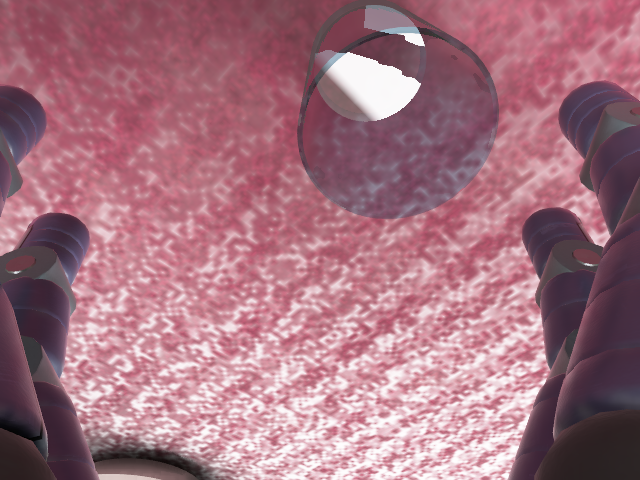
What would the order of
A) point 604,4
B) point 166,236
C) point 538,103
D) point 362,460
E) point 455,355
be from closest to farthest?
point 604,4 → point 538,103 → point 166,236 → point 455,355 → point 362,460

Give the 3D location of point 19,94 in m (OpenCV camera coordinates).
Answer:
(-0.086, -0.042, 0.131)

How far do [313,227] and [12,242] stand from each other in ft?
0.65

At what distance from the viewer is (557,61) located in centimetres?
23.9

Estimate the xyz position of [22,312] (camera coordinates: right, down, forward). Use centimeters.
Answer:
(-7.7, 1.9, 11.8)

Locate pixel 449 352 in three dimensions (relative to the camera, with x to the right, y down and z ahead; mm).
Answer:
(105, 91, 371)

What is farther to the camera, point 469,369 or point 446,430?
point 446,430

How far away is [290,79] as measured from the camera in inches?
9.50

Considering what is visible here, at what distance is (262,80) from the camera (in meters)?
0.24

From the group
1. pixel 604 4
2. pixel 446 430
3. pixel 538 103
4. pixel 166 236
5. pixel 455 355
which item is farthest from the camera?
pixel 446 430

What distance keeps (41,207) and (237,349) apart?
17.1cm

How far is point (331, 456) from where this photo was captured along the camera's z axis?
0.46 m

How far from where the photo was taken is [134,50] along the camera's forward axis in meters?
0.23

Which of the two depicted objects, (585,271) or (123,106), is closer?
(585,271)

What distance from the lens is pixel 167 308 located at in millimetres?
335

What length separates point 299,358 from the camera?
37.1 cm

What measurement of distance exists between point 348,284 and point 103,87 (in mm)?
195

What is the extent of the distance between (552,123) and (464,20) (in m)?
0.08

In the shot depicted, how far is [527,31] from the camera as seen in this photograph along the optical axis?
0.755 feet

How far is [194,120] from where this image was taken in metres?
0.25

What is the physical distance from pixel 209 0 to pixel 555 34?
0.17 metres

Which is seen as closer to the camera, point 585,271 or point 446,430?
point 585,271

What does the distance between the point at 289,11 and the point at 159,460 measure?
1.411ft
